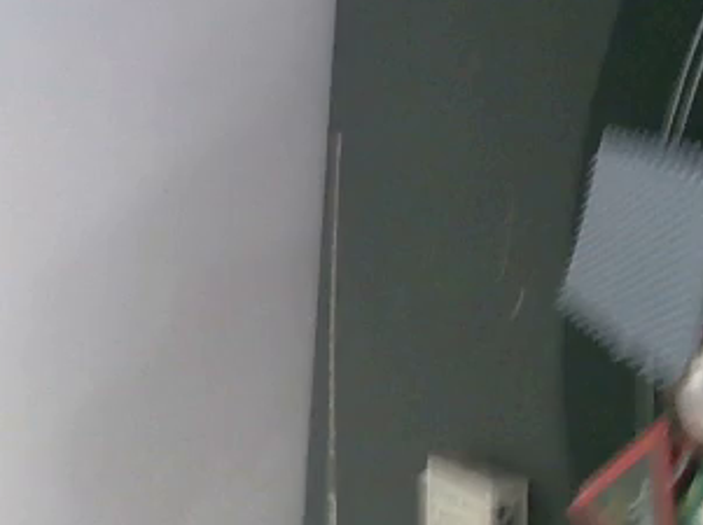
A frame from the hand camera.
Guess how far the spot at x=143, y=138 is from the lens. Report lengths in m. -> The spot at x=143, y=138 sits about 0.66m away.
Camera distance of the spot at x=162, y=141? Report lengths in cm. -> Estimated at 66cm.
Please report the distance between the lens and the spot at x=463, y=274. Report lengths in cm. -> 45cm from the camera.
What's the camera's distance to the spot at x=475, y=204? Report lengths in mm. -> 440mm or so.
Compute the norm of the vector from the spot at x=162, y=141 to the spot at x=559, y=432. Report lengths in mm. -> Best guess: 398mm.
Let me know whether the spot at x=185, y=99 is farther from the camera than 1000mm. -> No
